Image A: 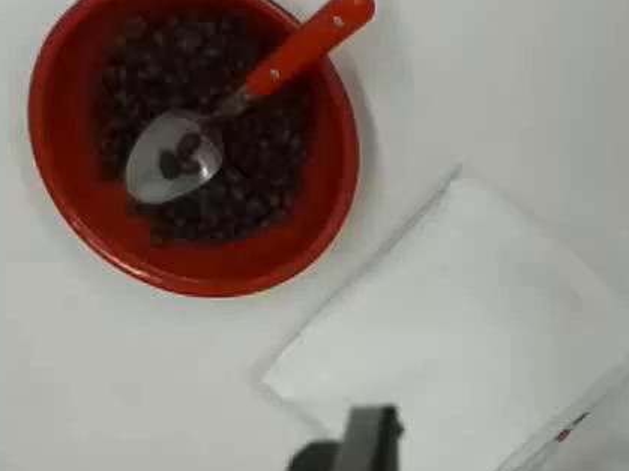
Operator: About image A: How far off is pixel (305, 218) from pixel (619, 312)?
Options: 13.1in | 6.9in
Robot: 6.9in
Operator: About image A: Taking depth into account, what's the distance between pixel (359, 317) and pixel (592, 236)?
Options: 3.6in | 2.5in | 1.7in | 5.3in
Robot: 5.3in
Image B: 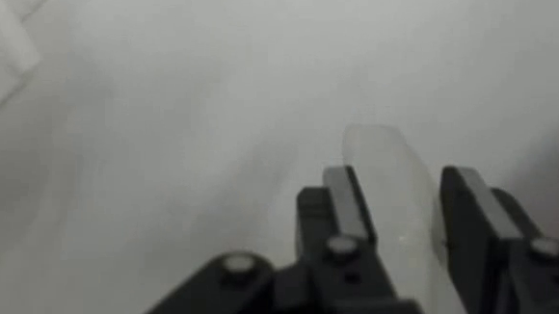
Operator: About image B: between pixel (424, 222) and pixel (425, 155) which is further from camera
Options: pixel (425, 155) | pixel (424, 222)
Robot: pixel (425, 155)
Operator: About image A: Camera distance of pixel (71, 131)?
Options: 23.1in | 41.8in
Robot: 23.1in
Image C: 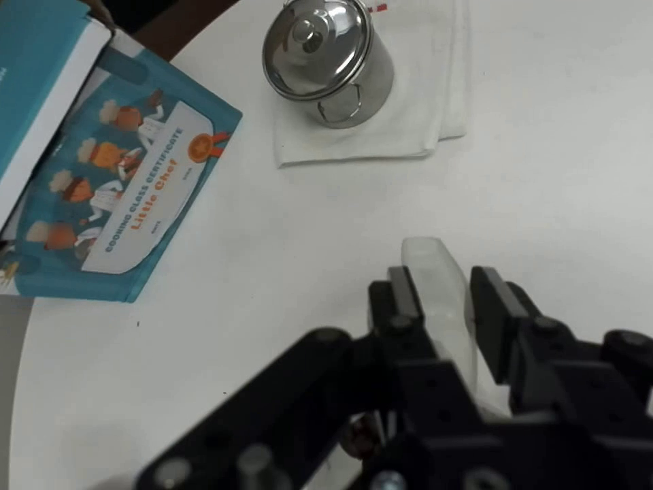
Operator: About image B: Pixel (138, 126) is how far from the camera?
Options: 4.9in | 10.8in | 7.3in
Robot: 10.8in
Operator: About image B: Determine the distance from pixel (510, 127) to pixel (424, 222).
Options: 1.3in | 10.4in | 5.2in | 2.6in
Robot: 5.2in
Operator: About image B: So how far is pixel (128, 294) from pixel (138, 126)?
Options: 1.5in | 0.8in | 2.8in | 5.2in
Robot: 2.8in
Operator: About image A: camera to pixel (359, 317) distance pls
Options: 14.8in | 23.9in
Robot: 23.9in
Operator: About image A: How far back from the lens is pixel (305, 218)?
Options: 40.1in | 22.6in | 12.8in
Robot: 22.6in
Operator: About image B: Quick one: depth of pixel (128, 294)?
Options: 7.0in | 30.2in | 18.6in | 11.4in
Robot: 11.4in
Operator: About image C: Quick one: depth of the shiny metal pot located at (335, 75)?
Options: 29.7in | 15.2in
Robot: 15.2in
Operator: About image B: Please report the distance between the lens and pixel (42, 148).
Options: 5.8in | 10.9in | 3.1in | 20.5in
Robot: 10.9in
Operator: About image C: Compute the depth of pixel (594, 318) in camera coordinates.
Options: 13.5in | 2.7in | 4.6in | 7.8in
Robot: 13.5in
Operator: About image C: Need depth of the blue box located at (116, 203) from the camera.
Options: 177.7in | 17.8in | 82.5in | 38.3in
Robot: 17.8in
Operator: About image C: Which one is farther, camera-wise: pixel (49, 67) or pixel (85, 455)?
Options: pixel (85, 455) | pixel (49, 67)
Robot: pixel (85, 455)
